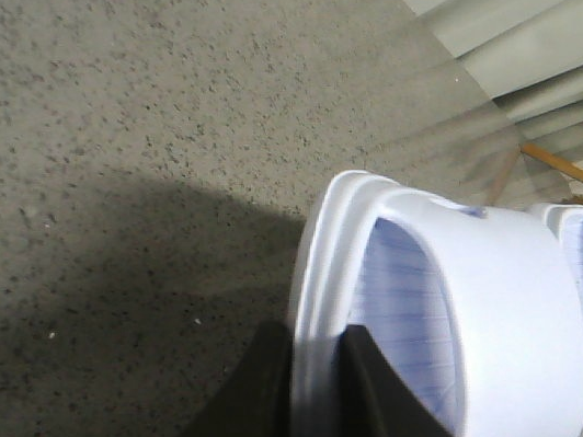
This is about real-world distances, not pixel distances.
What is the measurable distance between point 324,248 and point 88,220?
114 mm

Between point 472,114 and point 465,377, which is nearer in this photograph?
point 465,377

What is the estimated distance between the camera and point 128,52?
0.792 ft

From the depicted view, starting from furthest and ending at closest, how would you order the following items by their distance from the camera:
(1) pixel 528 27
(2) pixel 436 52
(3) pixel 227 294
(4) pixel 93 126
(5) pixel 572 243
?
(1) pixel 528 27 > (2) pixel 436 52 > (5) pixel 572 243 > (3) pixel 227 294 > (4) pixel 93 126

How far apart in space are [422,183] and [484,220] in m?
0.35

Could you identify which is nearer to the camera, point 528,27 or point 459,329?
point 459,329

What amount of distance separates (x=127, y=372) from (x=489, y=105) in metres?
0.79

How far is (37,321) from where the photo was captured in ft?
0.58

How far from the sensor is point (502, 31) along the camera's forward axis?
716 mm

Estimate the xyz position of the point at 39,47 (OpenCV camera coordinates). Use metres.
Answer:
(-0.093, -0.063, 0.205)

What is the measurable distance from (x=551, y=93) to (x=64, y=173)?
0.91m

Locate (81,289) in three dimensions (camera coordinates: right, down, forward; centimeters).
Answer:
(-7.2, 2.4, 19.0)

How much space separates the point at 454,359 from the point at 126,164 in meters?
0.15

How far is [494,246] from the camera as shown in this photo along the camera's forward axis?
14.8cm

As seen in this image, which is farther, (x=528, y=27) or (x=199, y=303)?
(x=528, y=27)

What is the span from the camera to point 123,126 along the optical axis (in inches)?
8.90

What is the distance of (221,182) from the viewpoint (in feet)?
0.87

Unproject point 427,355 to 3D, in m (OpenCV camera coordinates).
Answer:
(0.038, 0.038, 0.150)

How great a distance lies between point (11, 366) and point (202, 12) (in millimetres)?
204

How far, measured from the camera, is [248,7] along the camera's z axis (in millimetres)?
335

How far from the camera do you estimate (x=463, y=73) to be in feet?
2.51

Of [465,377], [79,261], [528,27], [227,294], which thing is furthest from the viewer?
[528,27]

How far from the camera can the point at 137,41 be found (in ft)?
0.81
